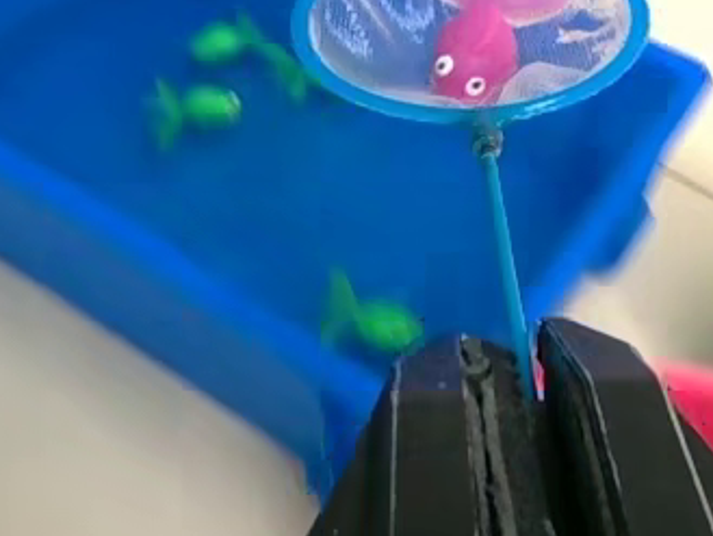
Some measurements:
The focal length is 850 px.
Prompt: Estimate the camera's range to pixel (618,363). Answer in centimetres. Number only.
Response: 7.5

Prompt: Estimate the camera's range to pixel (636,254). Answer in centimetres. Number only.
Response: 34.7

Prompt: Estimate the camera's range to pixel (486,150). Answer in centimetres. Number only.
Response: 19.8

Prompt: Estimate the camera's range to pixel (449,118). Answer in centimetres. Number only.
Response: 17.9

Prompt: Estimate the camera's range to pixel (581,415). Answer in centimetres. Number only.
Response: 6.9

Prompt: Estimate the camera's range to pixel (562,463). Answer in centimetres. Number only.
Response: 7.0

